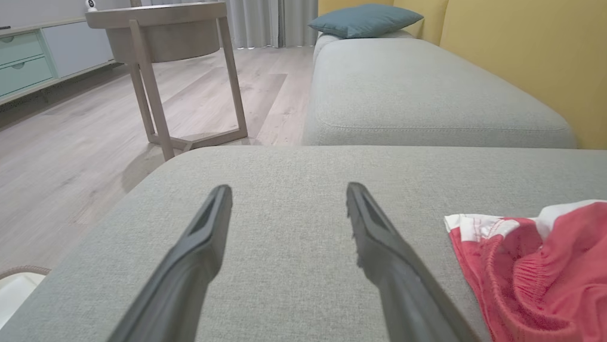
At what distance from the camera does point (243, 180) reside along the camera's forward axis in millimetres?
376

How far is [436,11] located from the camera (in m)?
1.509

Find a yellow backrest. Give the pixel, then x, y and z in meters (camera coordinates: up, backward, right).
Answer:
(562,41), at (0.307, -0.690, 0.614)

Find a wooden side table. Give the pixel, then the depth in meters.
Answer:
[168, 35], 0.853 meters

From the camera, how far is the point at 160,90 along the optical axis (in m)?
2.080

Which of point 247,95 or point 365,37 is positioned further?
point 247,95

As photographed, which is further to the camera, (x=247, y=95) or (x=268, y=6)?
(x=268, y=6)

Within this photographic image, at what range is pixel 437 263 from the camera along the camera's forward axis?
9.82 inches

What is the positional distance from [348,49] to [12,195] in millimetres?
1423

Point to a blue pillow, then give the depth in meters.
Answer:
[364, 20], 1.563 meters

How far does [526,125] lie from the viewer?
0.598m

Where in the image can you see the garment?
(562, 287)

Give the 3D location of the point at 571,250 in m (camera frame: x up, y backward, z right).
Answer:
(-0.053, -0.195, 0.178)

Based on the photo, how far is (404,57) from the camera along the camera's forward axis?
103.5 cm

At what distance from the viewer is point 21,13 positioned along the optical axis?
1864 mm

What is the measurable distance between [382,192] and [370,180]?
0.028 meters

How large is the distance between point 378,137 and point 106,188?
38.78 inches

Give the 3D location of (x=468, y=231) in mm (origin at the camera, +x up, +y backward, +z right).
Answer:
(-52, -256, 142)

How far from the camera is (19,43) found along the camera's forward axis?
1.570 meters

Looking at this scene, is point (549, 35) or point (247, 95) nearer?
point (549, 35)

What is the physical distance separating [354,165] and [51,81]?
2.335 metres
